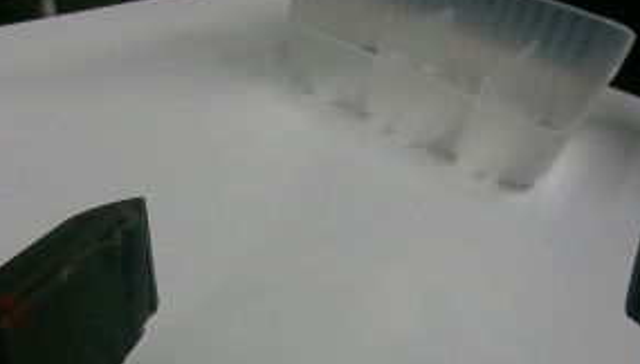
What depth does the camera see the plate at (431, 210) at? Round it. No plate in view, so I can't say.
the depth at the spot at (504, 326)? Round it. approx. 0.23 meters
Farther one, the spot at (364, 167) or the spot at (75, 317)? the spot at (364, 167)
